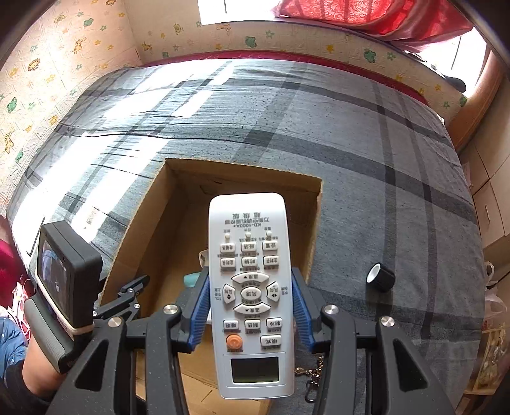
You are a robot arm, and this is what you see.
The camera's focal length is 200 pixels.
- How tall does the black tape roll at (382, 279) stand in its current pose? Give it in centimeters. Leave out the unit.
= 3.2
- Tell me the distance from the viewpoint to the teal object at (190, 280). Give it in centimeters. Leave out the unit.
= 25.9
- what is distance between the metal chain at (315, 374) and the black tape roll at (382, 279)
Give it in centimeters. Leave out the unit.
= 16.8
